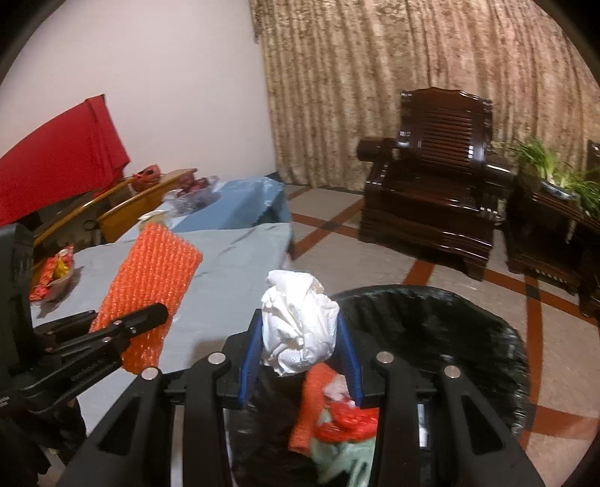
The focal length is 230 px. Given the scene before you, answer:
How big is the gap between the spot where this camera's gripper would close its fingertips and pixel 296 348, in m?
0.029

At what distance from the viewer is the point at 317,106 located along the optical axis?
1907 millimetres

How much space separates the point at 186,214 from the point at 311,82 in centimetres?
187.7

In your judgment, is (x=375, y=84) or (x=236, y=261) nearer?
(x=236, y=261)

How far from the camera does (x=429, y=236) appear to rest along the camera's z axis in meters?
1.055

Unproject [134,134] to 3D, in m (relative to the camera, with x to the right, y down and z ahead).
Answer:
(-1.349, -0.982, 1.310)

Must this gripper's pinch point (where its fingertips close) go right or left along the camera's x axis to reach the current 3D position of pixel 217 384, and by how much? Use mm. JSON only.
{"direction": "left", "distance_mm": 29}

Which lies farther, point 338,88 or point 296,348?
point 338,88

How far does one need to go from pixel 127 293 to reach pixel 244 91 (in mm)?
2575

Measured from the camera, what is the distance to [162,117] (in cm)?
144.2

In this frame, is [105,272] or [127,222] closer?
[105,272]

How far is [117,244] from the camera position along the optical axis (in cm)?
71.8

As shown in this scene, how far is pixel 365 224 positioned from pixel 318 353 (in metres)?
1.302

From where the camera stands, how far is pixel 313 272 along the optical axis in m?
1.218

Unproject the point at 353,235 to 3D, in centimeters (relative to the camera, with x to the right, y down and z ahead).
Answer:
(35.1, -13.4, 148.1)

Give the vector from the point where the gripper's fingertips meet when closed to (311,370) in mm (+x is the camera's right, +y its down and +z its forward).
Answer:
(15, 128, 171)

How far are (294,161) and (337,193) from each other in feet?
2.194

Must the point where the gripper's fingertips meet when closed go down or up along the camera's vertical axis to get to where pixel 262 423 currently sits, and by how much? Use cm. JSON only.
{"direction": "down", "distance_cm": 13.6}

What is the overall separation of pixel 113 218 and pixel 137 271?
1.437 meters

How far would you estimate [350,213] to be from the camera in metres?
1.766

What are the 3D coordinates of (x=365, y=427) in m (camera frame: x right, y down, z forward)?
(0.080, 0.211, 0.216)

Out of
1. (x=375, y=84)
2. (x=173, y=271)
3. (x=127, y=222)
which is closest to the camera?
(x=173, y=271)

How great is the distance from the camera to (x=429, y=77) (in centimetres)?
110.2

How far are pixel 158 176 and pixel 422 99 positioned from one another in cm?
194.9

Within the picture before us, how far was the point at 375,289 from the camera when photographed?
324 mm

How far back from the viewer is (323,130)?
203.1 cm

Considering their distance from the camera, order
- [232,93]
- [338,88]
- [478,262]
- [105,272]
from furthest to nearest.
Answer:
[232,93] > [338,88] > [478,262] > [105,272]
